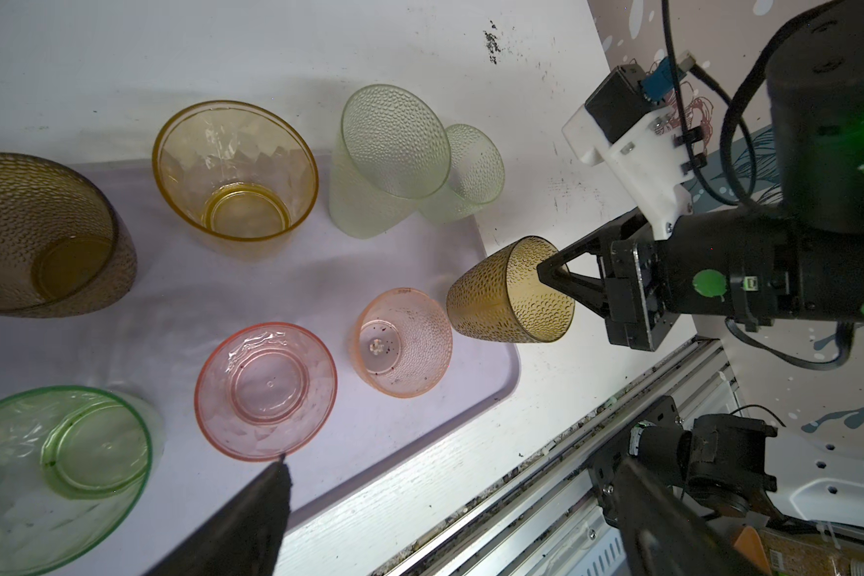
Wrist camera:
Depth-wise, along the approach, the tray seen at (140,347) lies in front of the fingers by 0.127 m.
I need to move sideways to line up with the tray, and the move is 0.212 m left.
